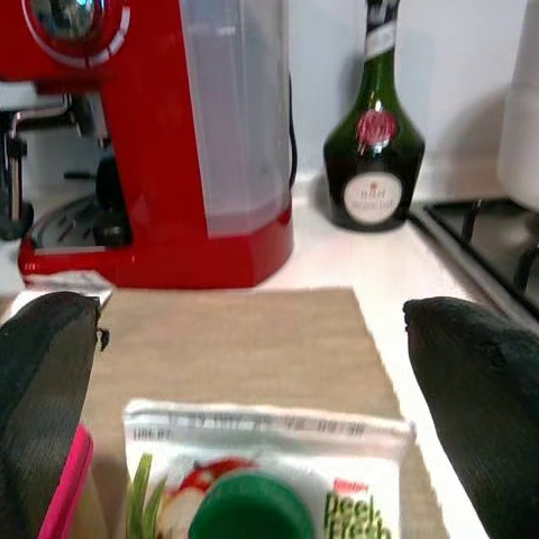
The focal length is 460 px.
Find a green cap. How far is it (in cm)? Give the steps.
Location: (248, 510)
Edge pixels: (200, 505), (305, 505)
Size in the image = 305 - 200 = 105 px
Real size ≈ 2.5 cm
Distance = focal length * real size / size in the image = 460 * 2.5 / 105 = 11.0 cm
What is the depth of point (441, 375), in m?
0.087
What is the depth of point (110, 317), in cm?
36.5
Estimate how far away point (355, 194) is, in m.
0.451
